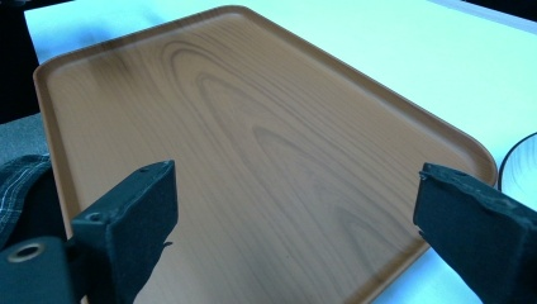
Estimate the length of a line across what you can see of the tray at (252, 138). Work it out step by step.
Physical size: about 33.1 cm
Edge pixels: (52, 155), (488, 155)
Apparent size = 488 - 52 = 436 px
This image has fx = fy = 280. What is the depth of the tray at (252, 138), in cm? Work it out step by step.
Distance from the camera = focal length * physical size / apparent size = 280 * 33.1 / 436 = 21.3 cm
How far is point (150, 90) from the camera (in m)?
0.28
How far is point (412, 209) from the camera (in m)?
0.18
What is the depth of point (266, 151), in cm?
22.1
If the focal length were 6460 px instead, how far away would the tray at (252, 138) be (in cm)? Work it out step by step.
Distance from the camera = focal length * physical size / apparent size = 6460 * 33.1 / 436 = 490.4 cm
